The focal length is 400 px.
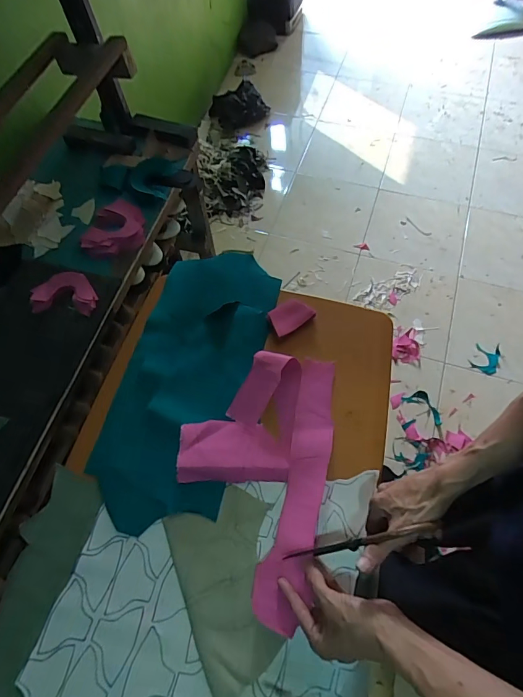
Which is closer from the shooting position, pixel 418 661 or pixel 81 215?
pixel 418 661

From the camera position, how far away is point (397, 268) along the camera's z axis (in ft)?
5.319

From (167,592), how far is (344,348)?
46.0 centimetres

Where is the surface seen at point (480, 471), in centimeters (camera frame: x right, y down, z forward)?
(23.5, 13.2, 43.2)

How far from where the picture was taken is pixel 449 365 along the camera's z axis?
1436 millimetres

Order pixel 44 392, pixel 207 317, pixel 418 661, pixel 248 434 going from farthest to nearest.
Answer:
pixel 44 392, pixel 207 317, pixel 248 434, pixel 418 661

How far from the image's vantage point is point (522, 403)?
0.411 m

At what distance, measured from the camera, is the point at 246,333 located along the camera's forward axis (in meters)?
0.715

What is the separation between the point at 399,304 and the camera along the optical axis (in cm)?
155.7

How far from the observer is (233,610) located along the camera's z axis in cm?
53.3

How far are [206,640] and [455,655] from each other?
30.4 centimetres

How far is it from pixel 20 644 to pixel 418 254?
1.661m

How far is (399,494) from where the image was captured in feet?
1.577

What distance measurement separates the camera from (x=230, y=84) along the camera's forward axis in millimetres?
2348

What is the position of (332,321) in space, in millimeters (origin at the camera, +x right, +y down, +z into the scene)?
(127, -48, 718)

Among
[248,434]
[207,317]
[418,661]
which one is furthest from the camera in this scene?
[207,317]

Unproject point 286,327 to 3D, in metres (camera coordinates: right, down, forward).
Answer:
(0.044, -0.037, 0.710)

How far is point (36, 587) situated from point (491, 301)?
1.620 metres

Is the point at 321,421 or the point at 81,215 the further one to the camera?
the point at 81,215

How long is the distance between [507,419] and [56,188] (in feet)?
3.889

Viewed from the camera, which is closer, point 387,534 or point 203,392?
point 387,534

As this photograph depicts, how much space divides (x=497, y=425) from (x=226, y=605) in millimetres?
412

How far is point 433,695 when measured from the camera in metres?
0.357
